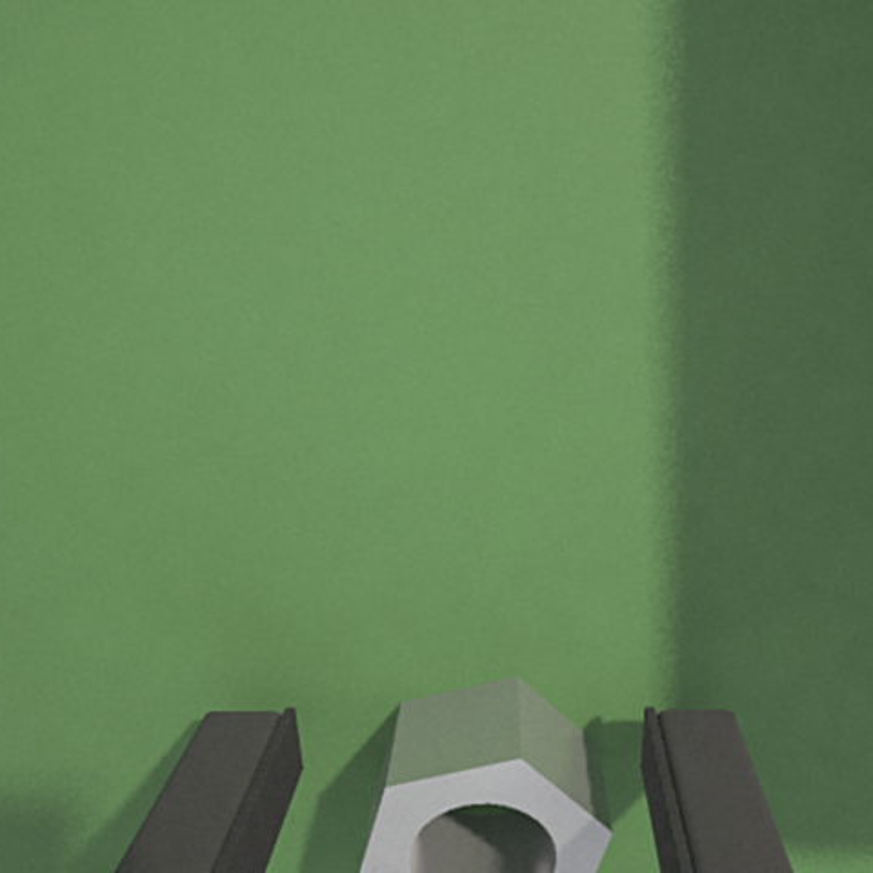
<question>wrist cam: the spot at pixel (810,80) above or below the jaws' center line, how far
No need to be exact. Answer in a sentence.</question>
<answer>Relative to where the jaws point in the wrist view, the spot at pixel (810,80) is 11 cm up.</answer>
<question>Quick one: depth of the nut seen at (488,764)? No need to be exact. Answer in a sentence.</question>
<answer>The distance between the lens and the nut seen at (488,764) is 12 cm.</answer>
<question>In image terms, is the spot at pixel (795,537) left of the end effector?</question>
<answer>no</answer>
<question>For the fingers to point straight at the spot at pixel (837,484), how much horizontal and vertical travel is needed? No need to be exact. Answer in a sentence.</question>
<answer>The planar move that aligns the end effector with the spot at pixel (837,484) is 6 cm to the right and 4 cm up.</answer>
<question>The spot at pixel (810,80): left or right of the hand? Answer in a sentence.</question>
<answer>Aligning the TCP with the spot at pixel (810,80) requires a shift to the right.</answer>
